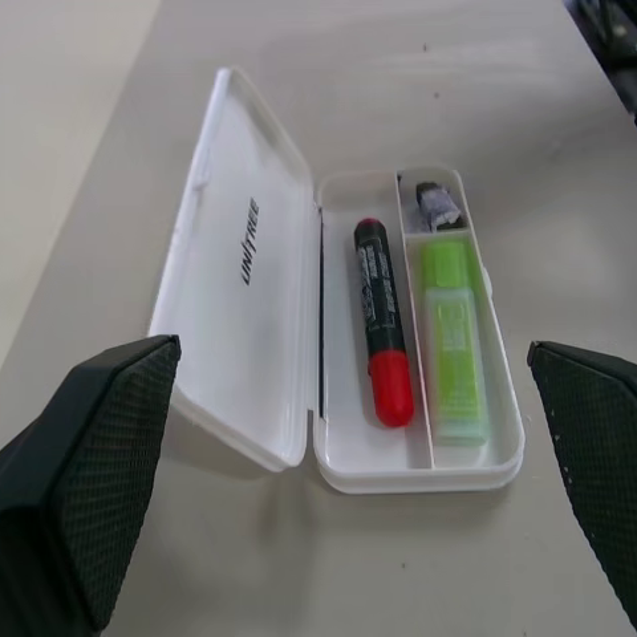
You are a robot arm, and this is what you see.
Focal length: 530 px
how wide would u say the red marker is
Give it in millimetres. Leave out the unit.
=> 16
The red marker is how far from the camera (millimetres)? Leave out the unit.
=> 250
